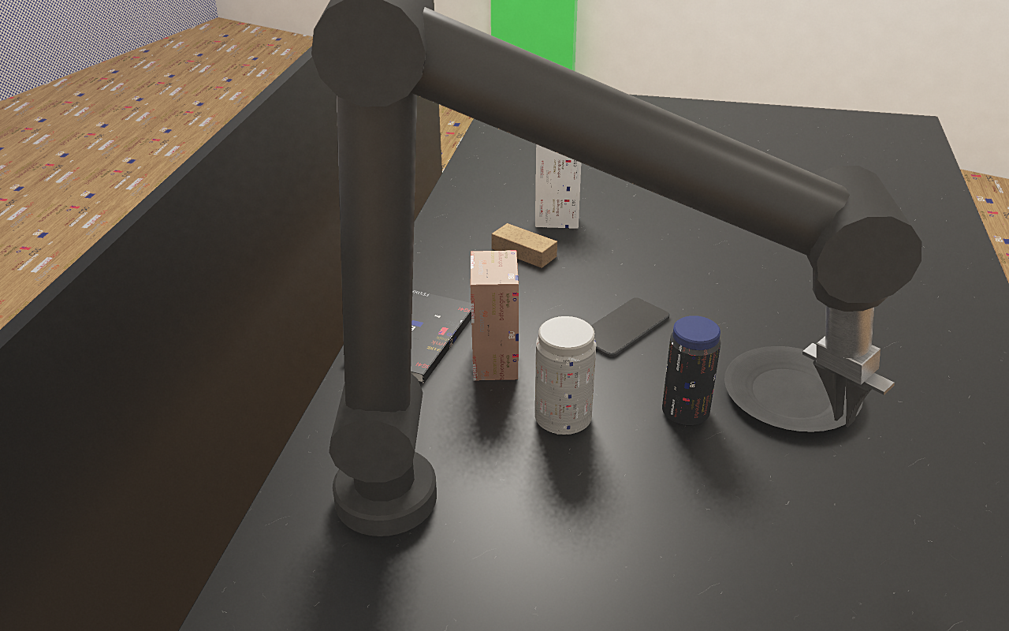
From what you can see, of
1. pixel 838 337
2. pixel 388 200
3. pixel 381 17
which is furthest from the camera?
pixel 838 337

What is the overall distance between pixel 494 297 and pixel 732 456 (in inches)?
15.03

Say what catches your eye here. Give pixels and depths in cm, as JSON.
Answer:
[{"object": "box", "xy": [556, 190], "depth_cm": 169.3}, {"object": "jar", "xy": [564, 375], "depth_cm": 120.9}]

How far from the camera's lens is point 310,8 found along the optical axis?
468.1 cm

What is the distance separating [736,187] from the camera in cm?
86.7

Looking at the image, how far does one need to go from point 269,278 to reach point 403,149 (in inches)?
27.06

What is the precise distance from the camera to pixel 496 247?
65.64 inches

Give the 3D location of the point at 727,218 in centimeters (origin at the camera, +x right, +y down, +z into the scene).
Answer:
(21.3, -9.2, 89.5)

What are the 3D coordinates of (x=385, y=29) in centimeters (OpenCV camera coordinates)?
(-10.0, -23.9, 78.5)

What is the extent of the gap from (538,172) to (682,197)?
81.4 cm

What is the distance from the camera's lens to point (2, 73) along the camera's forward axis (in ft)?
13.345

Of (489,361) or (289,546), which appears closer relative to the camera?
(289,546)

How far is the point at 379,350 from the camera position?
0.999m

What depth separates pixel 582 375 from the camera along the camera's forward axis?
3.993ft

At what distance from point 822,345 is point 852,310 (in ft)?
0.303

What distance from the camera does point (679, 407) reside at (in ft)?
4.163

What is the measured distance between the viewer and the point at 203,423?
4.382ft
